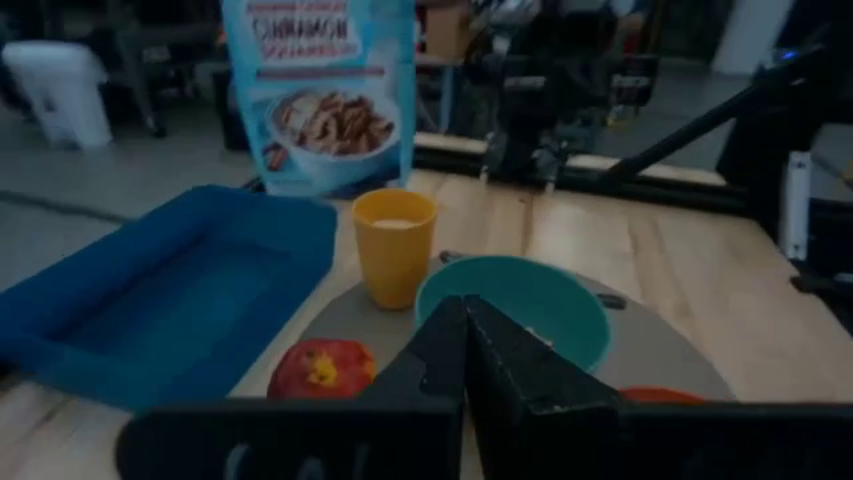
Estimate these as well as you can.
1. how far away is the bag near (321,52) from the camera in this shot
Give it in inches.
21.2 in
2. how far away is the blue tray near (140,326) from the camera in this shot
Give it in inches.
15.7 in
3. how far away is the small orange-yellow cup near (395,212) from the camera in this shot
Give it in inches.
17.3 in
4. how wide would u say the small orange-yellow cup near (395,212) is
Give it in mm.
68 mm
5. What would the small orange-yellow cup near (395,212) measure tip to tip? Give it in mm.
118 mm
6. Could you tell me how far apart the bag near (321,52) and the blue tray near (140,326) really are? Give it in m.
0.370 m
